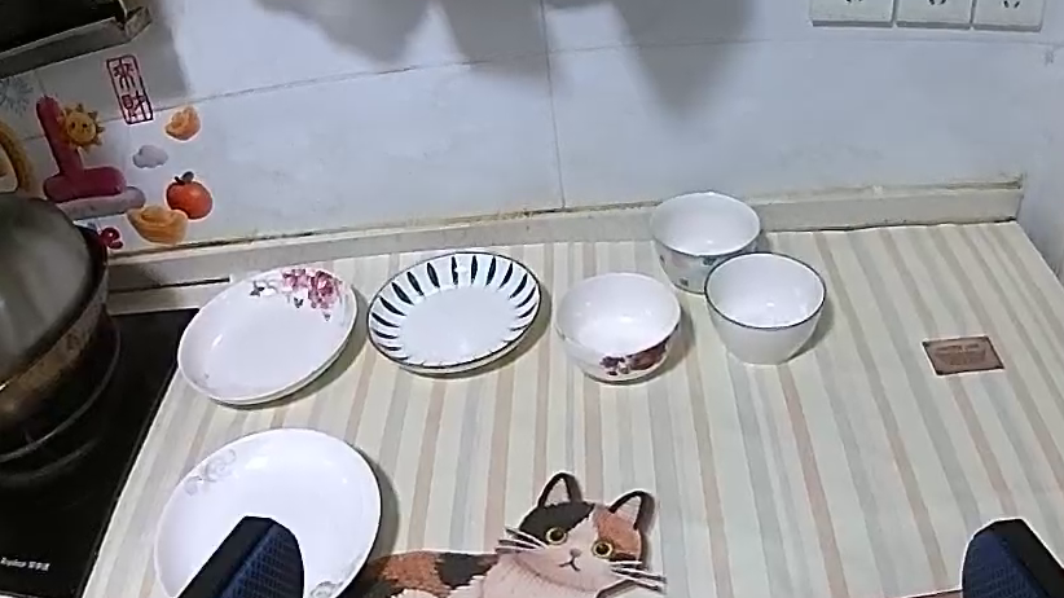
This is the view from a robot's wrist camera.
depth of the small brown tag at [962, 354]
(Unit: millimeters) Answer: Roughly 740 millimeters
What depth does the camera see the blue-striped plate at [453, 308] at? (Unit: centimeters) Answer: Roughly 82.7 centimeters
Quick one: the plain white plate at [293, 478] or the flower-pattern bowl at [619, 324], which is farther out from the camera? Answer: The flower-pattern bowl
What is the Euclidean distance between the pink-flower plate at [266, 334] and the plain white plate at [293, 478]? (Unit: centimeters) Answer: Roughly 22.0 centimeters
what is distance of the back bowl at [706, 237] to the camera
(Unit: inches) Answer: Roughly 32.9 inches
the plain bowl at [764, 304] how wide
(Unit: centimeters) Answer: Roughly 10.6 centimeters
